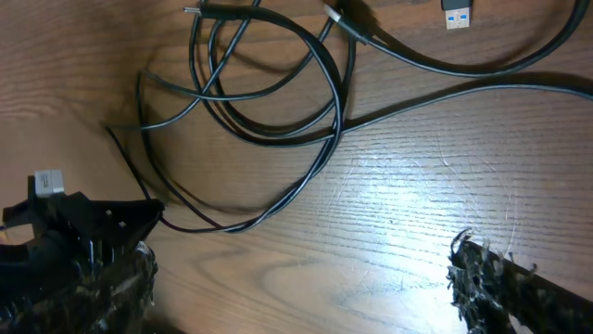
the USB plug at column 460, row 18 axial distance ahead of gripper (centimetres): 11.5
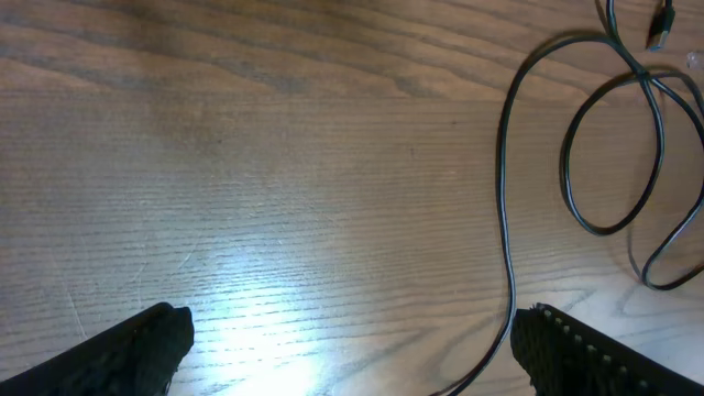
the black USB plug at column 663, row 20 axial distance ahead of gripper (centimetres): 27.0
